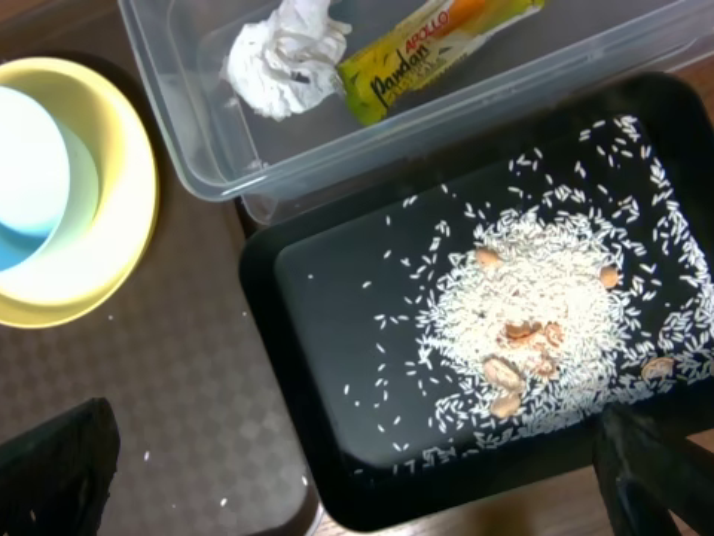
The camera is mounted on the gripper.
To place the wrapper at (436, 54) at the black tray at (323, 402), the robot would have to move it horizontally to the left in the image.
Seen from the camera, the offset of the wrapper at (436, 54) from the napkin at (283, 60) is 4 inches right, 0 inches up and 0 inches forward.
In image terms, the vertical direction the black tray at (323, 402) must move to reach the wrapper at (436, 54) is up.
